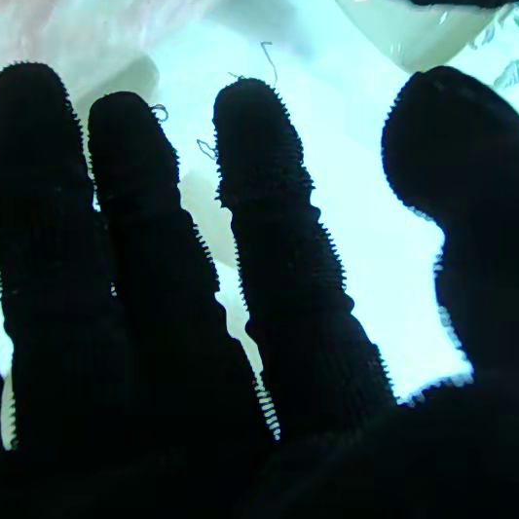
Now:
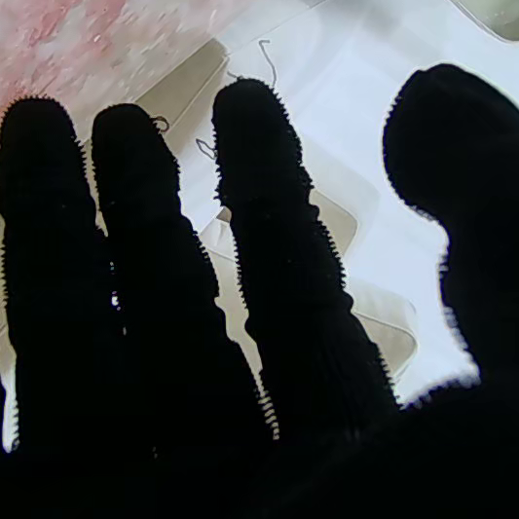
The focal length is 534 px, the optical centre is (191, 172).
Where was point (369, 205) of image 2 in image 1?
hidden
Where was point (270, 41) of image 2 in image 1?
[198, 62]
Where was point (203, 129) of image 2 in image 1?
hidden
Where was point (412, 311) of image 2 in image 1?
hidden
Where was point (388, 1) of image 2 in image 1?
[309, 34]
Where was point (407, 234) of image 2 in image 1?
hidden
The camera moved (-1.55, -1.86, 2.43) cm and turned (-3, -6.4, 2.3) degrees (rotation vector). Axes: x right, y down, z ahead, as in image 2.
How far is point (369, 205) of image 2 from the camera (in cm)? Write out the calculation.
Match in image 1: hidden, so can't triangulate
Depth ≈ 54.0 cm
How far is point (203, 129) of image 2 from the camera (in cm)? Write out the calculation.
Match in image 1: hidden, so can't triangulate
Depth ≈ 53.4 cm
